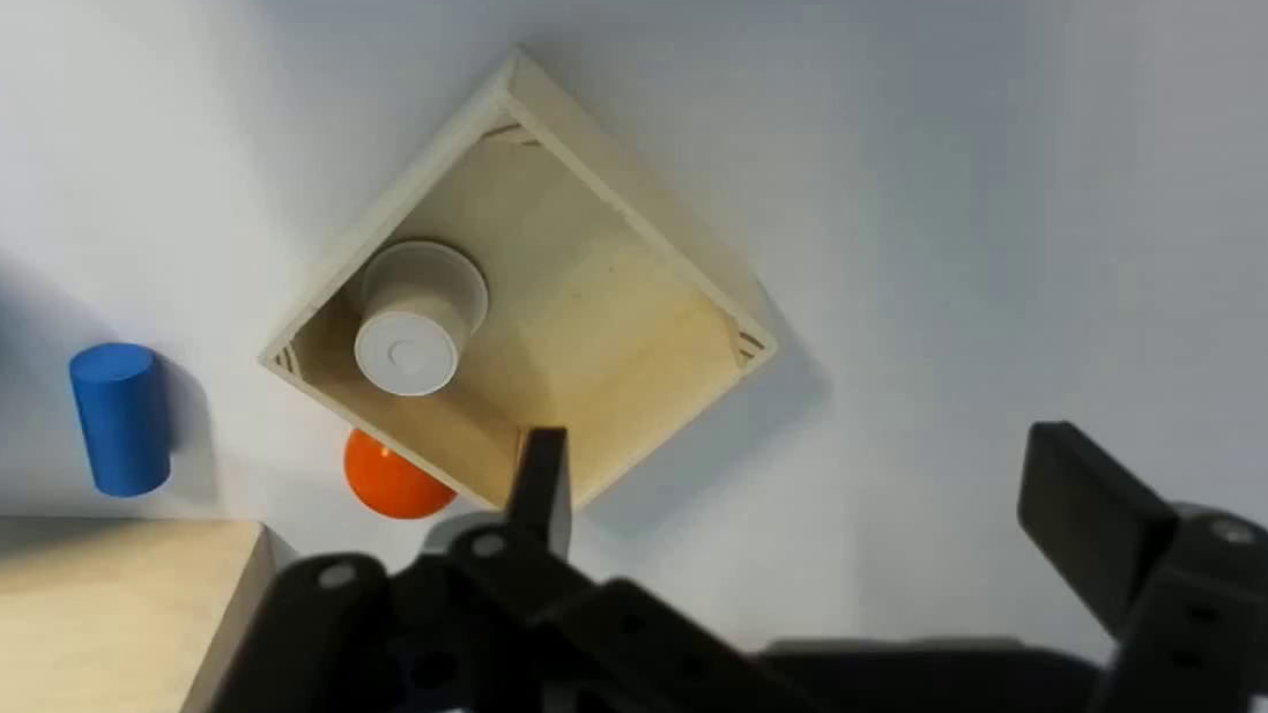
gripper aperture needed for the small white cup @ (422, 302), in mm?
44 mm
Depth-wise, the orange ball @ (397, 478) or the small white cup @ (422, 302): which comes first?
The small white cup
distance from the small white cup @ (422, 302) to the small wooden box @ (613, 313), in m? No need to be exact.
0.09 m
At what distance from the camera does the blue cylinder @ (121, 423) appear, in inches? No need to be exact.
14 in
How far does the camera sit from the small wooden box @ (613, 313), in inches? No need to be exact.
14 in
